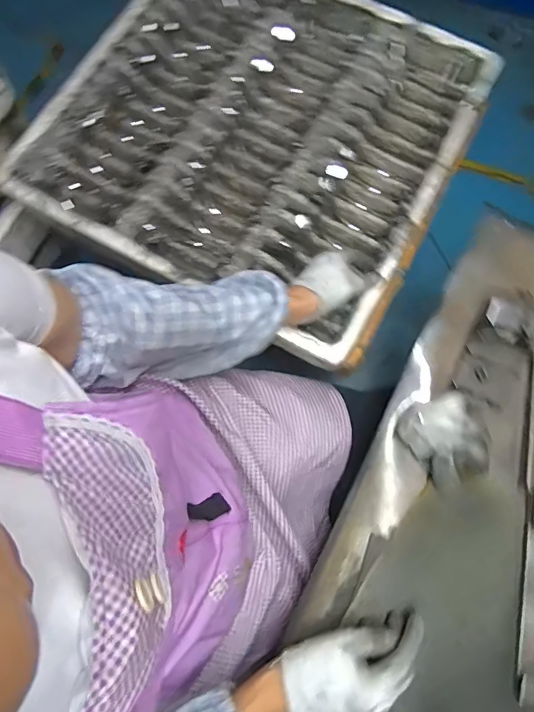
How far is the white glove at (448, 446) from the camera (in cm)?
47.2
